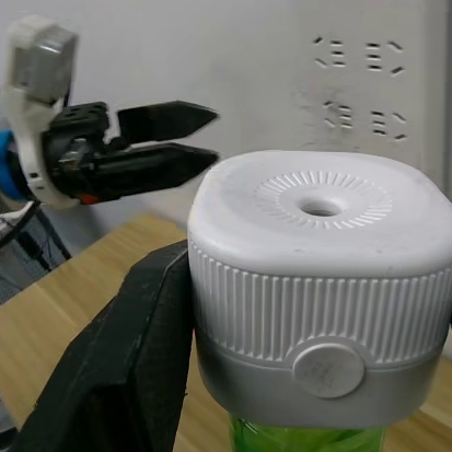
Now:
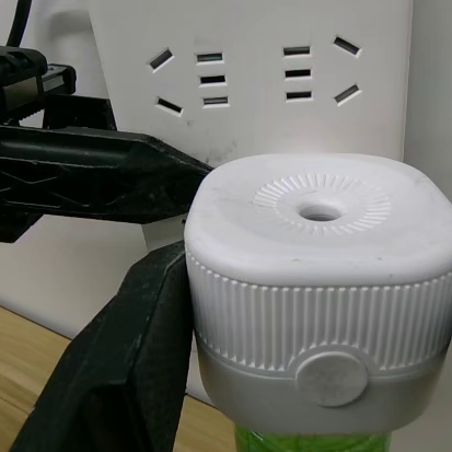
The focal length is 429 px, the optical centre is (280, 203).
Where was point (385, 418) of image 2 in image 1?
on the gripper
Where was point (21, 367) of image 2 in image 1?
hidden
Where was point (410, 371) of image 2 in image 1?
on the gripper
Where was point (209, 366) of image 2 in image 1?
on the gripper
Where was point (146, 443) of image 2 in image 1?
on the gripper
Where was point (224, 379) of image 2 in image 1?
on the gripper
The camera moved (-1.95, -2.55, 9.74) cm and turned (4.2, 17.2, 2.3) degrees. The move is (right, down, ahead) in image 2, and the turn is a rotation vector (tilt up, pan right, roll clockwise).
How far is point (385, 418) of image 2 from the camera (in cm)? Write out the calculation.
In image 1: it moves with the camera, so can't triangulate
Estimated depth ≈ 8.2 cm
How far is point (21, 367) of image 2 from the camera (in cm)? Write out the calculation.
In image 1: hidden, so can't triangulate
Estimated depth ≈ 38.9 cm
